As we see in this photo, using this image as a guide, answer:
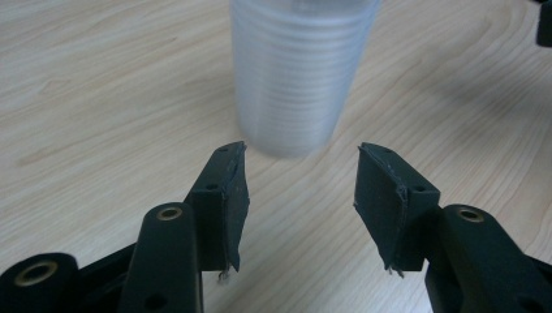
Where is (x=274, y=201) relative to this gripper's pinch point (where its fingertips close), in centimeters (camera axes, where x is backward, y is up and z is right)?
(-5.8, -1.9, -1.1)

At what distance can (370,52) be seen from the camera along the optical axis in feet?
0.86

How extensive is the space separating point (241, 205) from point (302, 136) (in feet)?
0.27

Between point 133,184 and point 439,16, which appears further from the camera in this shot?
point 439,16

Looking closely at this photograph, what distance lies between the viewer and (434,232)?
0.246 ft

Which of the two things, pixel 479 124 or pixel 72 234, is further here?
pixel 479 124

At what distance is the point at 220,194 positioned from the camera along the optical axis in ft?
0.25

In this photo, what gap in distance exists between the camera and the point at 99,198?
6.45 inches

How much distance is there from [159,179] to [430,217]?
0.492 feet

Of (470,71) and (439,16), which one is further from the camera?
(439,16)

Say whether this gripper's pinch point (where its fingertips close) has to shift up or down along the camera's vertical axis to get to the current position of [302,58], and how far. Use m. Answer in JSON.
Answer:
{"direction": "up", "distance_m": 0.050}

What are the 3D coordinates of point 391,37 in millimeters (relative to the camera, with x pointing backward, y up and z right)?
(-280, 119, 115)

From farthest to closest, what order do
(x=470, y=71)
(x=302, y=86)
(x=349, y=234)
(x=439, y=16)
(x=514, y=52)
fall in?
1. (x=439, y=16)
2. (x=514, y=52)
3. (x=470, y=71)
4. (x=349, y=234)
5. (x=302, y=86)

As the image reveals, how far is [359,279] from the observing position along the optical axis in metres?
0.15

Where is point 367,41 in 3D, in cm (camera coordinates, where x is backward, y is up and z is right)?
(-27.3, 11.2, 8.9)

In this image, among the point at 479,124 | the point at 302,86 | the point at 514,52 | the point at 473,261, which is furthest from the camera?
the point at 514,52

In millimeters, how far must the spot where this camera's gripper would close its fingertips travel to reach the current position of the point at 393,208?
42

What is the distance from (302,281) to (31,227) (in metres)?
0.15

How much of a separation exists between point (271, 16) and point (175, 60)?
0.496 ft

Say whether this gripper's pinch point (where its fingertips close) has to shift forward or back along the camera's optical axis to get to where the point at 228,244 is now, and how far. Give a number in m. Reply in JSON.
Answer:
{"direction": "back", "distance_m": 0.033}

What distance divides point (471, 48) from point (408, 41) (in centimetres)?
6.5

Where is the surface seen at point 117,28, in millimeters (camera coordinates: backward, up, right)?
(-255, 117, -144)

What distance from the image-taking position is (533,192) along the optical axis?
189mm

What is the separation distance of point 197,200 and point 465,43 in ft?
1.06

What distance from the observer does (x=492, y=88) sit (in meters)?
0.25

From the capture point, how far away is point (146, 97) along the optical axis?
211mm

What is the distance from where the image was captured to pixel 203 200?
7.6 centimetres
